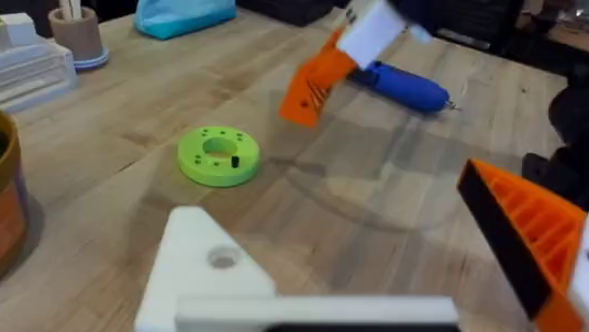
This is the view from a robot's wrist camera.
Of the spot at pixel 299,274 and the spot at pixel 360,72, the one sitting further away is the spot at pixel 360,72.
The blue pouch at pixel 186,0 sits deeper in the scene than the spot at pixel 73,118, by 22.5cm.
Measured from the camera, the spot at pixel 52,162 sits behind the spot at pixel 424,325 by 31.1cm.
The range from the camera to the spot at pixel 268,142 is 48.6cm.
